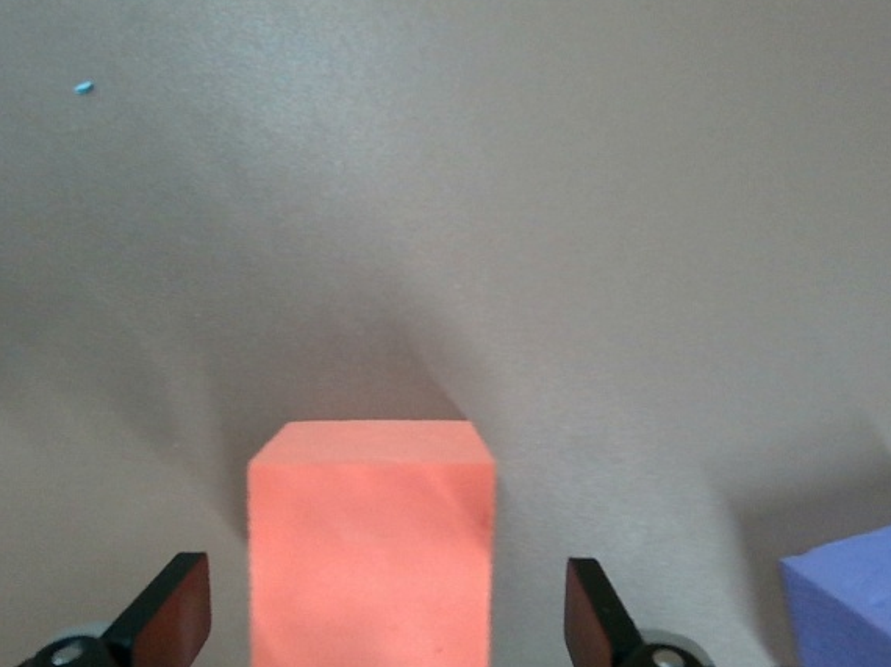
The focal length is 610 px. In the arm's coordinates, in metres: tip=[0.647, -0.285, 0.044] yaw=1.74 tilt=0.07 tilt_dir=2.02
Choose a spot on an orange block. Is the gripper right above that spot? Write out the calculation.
Orange block: pixel (372, 552)
Spot straight below the gripper: (388, 587)
Gap right in the image ~ -0.004 m
Gap up in the image ~ 0.015 m
Image right, in the arm's axes = (cos(yaw), sin(yaw)) = (cos(1.74), sin(1.74)) = (-0.168, 0.986)
Image up, in the arm's axes = (-sin(yaw), cos(yaw)) = (-0.986, -0.168)
Move = gap right * image right + gap up * image up = -0.004 * (-0.168, 0.986) + 0.015 * (-0.986, -0.168) = (-0.014, -0.006) m
Target = tip + move = (0.647, -0.285) + (-0.014, -0.006) = (0.633, -0.291) m
Distance to move = sqrt((-0.014)**2 + (-0.006)**2) = 0.015 m
Lined up (within 0.02 m)? 0.015 < 0.02, so yes
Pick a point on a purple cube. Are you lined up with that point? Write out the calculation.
Purple cube: pixel (860, 619)
Spot straight below the gripper: (388, 587)
Gap right in the image ~ 0.142 m
Gap up in the image ~ -0.020 m
Image right, in the arm's axes = (cos(yaw), sin(yaw)) = (cos(1.74), sin(1.74)) = (-0.168, 0.986)
Image up, in the arm's axes = (-sin(yaw), cos(yaw)) = (-0.986, -0.168)
Move = gap right * image right + gap up * image up = 0.142 * (-0.168, 0.986) + (-0.020) * (-0.986, -0.168) = (-0.004, 0.143) m
Target = tip + move = (0.647, -0.285) + (-0.004, 0.143) = (0.643, -0.142) m
Distance to move = sqrt((-0.004)**2 + 0.143**2) = 0.143 m
Lined up (within 0.02 m)? 0.143 >= 0.02, so no
